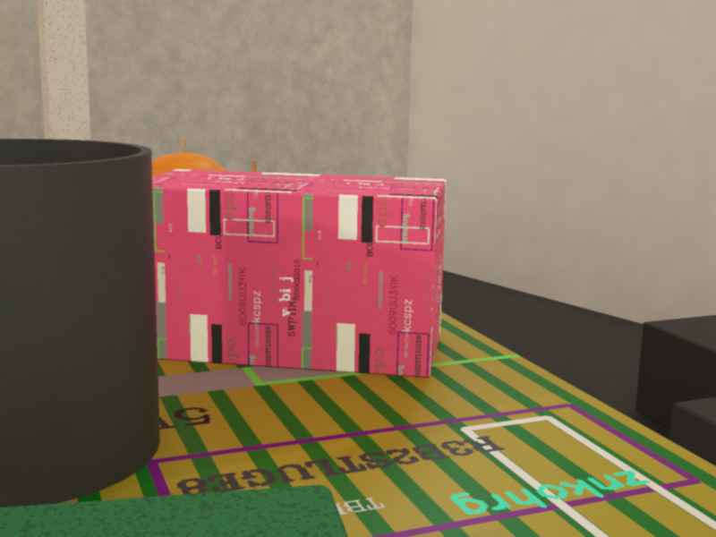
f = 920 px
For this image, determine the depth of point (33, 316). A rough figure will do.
It's roughly 251 mm from the lens.

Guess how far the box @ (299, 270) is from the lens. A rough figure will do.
It's about 374 mm away.

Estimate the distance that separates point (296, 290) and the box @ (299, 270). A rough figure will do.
Looks like 8 mm.

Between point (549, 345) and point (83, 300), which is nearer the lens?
Point (83, 300) is closer.

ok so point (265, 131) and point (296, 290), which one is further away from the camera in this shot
I think point (265, 131).

